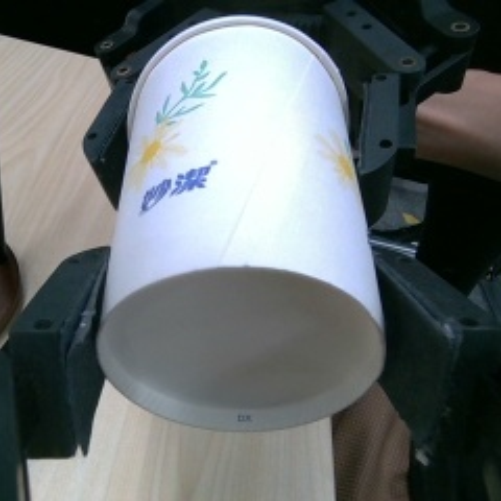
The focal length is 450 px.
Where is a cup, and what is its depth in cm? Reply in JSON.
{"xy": [243, 347], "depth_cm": 7.4}
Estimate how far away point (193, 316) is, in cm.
6.9
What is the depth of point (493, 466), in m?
0.06
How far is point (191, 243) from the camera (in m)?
0.07
